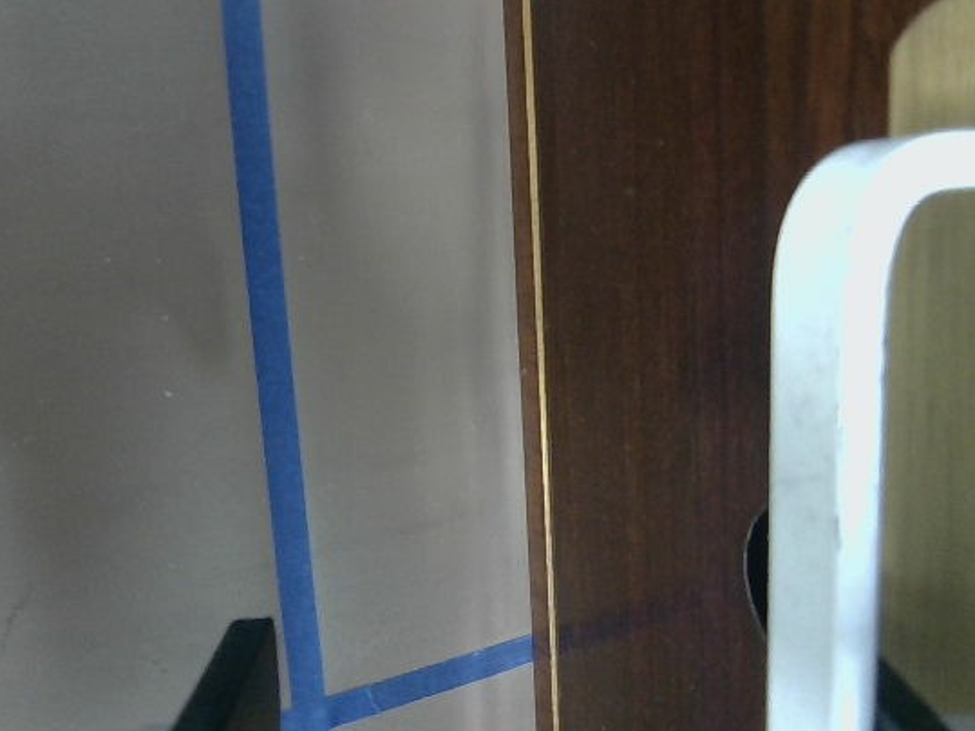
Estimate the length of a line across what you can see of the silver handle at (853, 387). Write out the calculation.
Physical size ~ 9.0 cm
Endpoints: (767, 716), (920, 137)
Apparent size = sqrt((920 - 767)**2 + (716 - 137)**2) = 599 px
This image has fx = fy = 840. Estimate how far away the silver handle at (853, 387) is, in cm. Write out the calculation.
Depth = focal length * physical size / apparent size = 840 * 9.0 / 599 = 12.6 cm
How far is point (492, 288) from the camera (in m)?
0.260
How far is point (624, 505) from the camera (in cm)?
22.6
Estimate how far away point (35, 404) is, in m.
0.208
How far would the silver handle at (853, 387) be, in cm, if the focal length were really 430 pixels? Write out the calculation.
Depth = focal length * physical size / apparent size = 430 * 9.0 / 599 = 6.5 cm
